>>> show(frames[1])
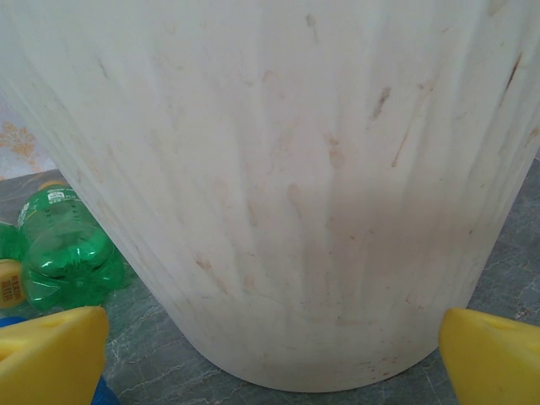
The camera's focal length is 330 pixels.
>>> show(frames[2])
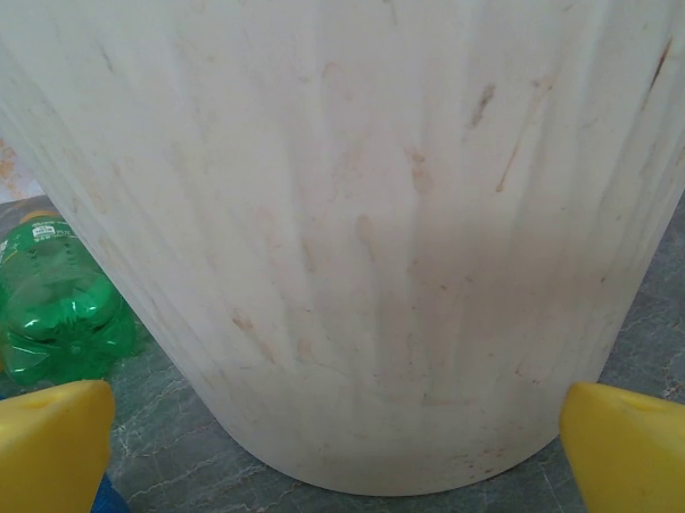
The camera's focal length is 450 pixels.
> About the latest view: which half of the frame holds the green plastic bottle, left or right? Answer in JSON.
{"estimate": "left"}
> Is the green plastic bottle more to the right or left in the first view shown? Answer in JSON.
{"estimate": "left"}
